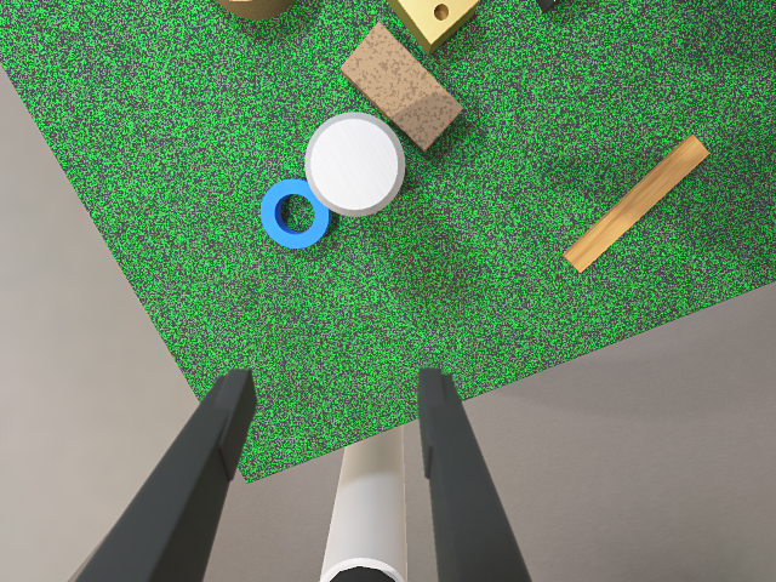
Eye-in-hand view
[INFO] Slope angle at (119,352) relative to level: 90°
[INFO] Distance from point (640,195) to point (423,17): 21.6 cm
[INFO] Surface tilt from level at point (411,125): 1°
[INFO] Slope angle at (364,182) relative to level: 0°
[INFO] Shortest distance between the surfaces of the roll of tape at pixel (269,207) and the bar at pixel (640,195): 19.6 cm
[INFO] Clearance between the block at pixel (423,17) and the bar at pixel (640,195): 18.5 cm
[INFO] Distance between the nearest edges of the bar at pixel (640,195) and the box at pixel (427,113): 14.3 cm
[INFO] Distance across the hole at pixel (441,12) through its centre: 1.0 cm
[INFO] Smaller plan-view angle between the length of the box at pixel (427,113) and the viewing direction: 51°
